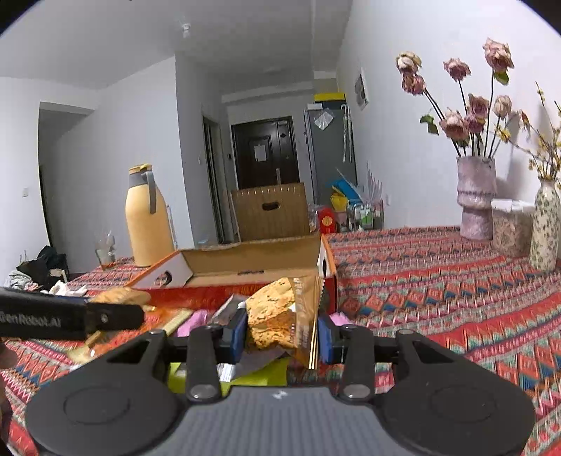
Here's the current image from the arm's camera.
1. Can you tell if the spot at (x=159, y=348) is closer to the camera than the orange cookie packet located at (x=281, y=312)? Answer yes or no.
yes
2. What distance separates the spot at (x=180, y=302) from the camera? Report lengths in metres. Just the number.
0.350
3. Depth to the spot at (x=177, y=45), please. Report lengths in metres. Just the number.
2.149
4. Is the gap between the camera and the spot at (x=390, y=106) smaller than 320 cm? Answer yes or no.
yes
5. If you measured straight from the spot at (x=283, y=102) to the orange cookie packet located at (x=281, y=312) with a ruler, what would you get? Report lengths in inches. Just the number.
201.4
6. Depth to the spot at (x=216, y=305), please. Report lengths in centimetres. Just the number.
34.5
